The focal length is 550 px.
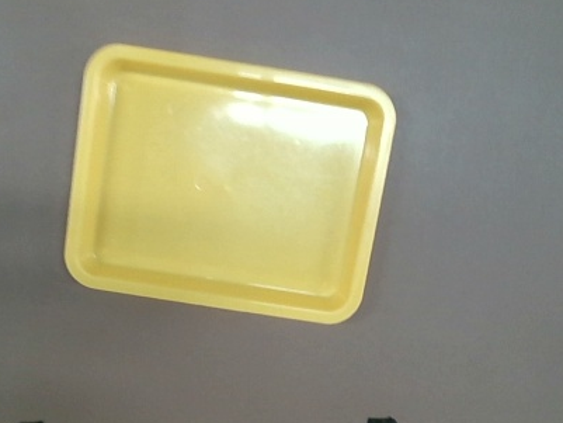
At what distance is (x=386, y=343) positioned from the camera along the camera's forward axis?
2.098 feet

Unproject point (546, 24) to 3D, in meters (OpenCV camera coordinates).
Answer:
(0.287, -0.203, 0.616)

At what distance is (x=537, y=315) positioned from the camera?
64.8cm

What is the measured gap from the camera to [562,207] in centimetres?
63.7

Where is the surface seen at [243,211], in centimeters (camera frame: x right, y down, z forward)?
(-4.4, 0.0, 61.5)

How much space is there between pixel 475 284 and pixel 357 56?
291 mm

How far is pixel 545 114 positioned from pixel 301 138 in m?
0.27

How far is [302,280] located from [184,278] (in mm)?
135

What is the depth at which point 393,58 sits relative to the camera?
1.997 feet

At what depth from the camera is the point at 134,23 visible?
587 millimetres

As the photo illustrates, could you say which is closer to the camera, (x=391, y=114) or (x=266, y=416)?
(x=391, y=114)

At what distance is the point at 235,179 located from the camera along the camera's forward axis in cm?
61.1

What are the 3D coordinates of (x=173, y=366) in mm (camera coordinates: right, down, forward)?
(-127, 182, 625)

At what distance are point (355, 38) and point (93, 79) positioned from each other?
285 mm

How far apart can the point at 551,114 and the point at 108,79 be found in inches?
19.22

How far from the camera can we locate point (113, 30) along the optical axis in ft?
1.93

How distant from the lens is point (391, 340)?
0.64 m

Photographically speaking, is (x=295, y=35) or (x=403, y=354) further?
(x=403, y=354)

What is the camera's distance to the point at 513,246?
638 millimetres

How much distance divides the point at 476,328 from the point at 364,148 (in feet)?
0.82
